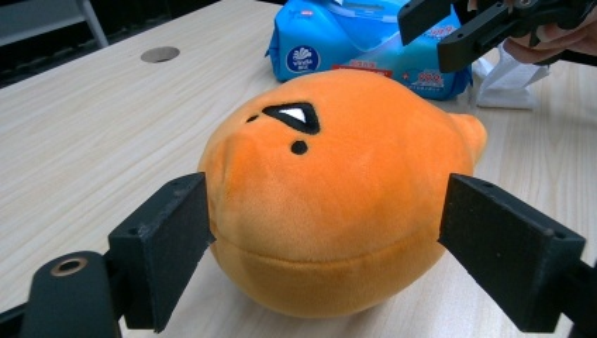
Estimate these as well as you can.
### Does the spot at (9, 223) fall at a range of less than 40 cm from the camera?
yep

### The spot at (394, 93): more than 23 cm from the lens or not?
nope

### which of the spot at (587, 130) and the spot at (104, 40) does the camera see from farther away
the spot at (104, 40)

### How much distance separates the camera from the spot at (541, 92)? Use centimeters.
approx. 33 cm

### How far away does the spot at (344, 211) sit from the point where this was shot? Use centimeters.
approx. 10 cm

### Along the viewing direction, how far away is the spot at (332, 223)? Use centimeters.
approx. 10 cm

